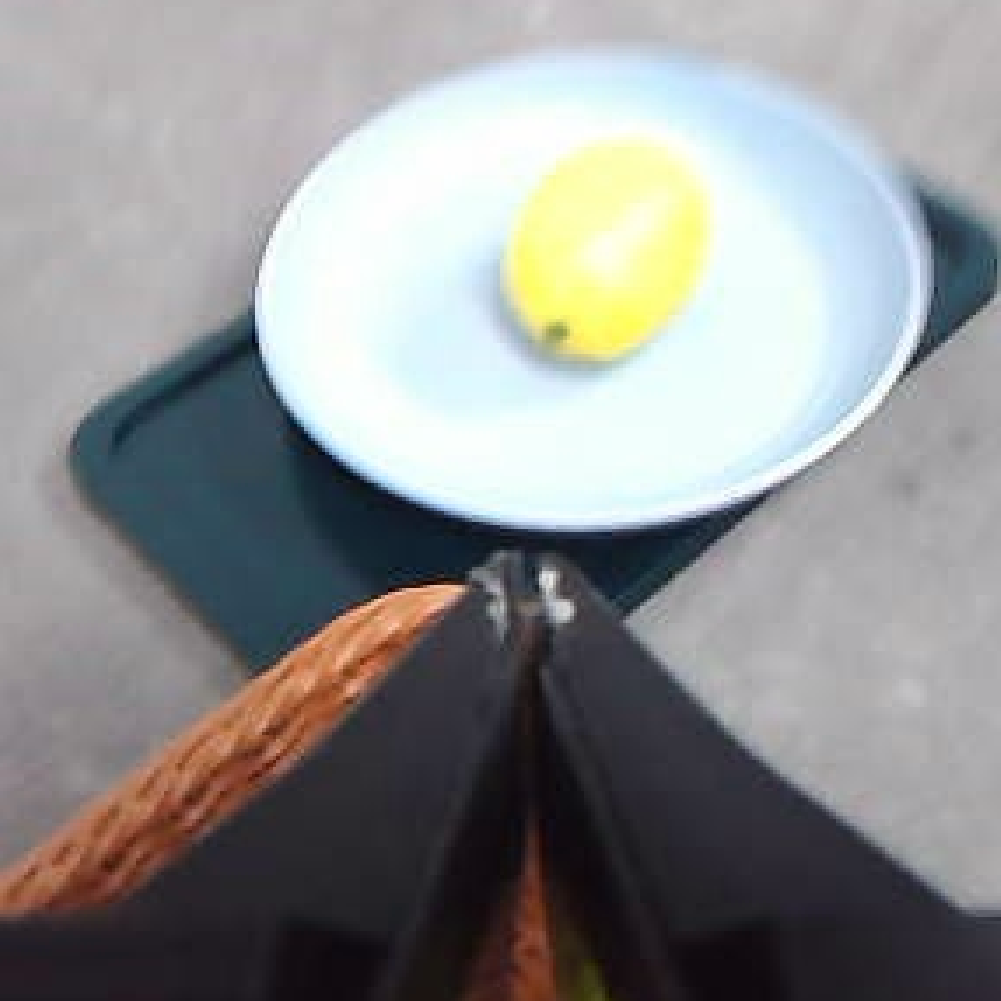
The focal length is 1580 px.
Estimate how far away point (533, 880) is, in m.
0.132
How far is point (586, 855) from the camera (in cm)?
9.5
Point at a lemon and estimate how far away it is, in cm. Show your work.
Position in the image: (607, 246)
Edge pixels: (527, 328), (690, 165)
Span in pixels = sqrt((690 - 527)^2 + (328 - 165)^2) = 231 px
True span: about 7.2 cm
Distance = focal length * true span / span in pixels = 1580 * 7.2 / 231 = 49.2 cm
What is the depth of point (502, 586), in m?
0.124
